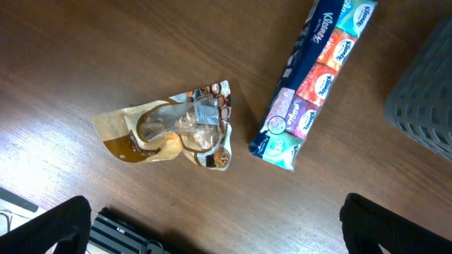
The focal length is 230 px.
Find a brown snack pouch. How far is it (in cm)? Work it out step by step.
Pixel: (160, 128)
Opposite edges: (113, 155), (229, 124)
Size in pixels = sqrt((229 - 113)**2 + (155 - 124)**2) = 120 px
Real size ~ 17.7 cm
Depth = focal length * real size / size in pixels = 230 * 17.7 / 120 = 33.9 cm
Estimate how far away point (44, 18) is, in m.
0.371
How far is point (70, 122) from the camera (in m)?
0.394
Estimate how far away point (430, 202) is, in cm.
40.8
